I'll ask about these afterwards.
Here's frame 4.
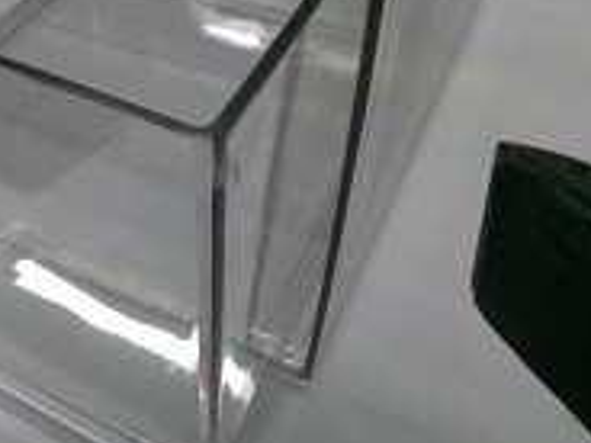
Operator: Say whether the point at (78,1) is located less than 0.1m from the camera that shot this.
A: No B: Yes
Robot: A
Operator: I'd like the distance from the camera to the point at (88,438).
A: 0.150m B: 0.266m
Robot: A
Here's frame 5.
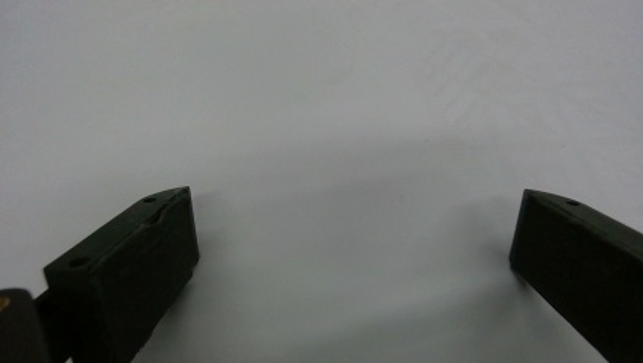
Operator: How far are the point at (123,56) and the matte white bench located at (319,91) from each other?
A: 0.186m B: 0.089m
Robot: B
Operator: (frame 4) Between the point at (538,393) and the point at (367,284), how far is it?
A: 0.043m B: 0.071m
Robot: A
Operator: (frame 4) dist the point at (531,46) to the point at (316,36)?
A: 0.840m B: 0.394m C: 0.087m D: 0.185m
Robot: D
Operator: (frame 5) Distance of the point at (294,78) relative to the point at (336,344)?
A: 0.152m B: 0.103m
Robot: B
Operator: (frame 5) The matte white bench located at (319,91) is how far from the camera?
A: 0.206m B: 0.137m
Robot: B
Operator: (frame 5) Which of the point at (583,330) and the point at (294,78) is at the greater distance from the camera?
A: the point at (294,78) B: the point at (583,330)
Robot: A
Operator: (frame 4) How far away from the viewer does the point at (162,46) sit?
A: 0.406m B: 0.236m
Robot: B
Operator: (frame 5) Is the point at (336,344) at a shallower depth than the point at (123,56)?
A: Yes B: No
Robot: A
